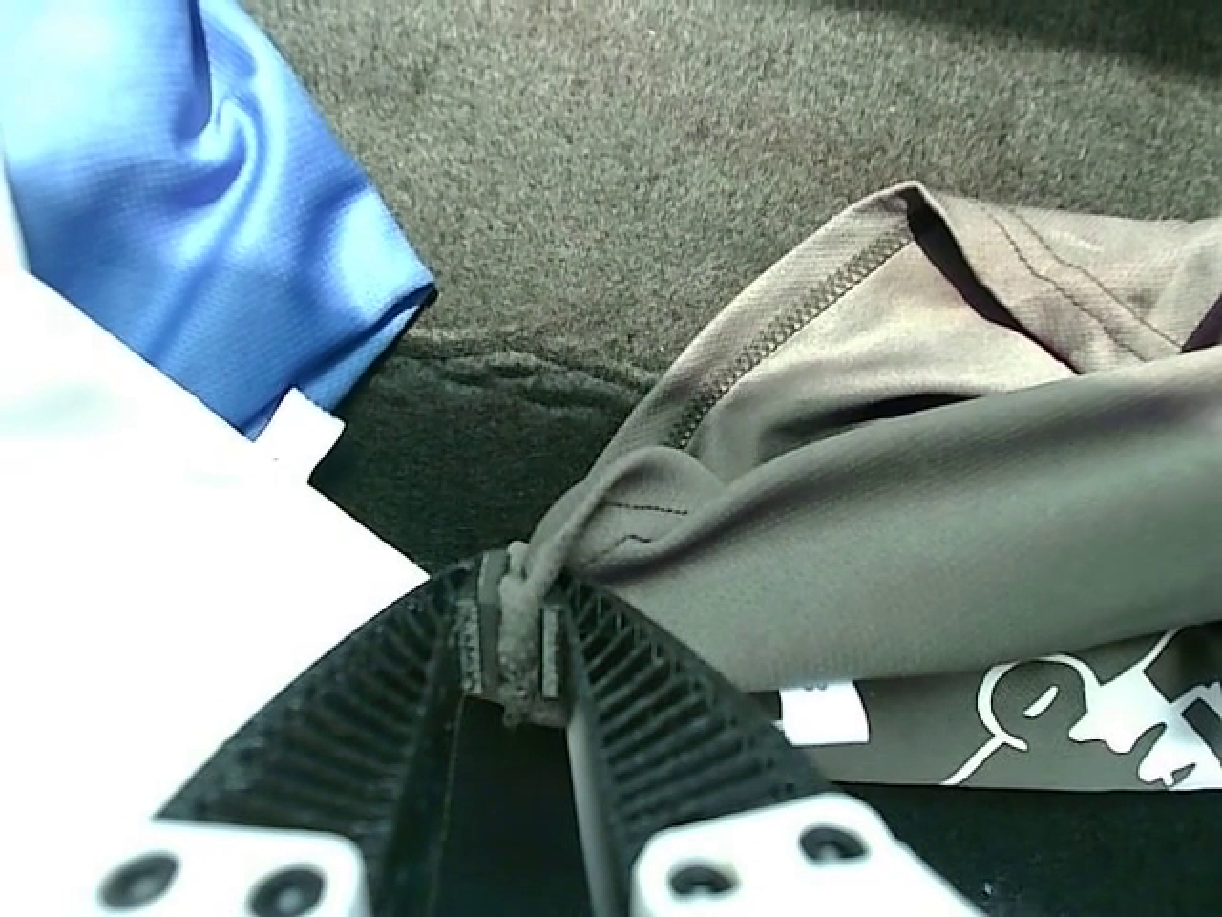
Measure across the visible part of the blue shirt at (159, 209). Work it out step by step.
True size ≈ 6.6 cm
Opposite edges: (51, 286), (312, 103)
Size in pixels = √((312 - 51)² + (286 - 103)²) = 319 px
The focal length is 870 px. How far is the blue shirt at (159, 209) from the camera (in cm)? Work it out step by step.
Depth = focal length × true size / size in pixels = 870 × 6.6 / 319 = 18.0 cm
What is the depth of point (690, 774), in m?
0.089
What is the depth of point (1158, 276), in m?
0.199
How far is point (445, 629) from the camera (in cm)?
11.7
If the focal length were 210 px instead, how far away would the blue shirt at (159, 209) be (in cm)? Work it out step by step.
Depth = focal length × true size / size in pixels = 210 × 6.6 / 319 = 4.3 cm
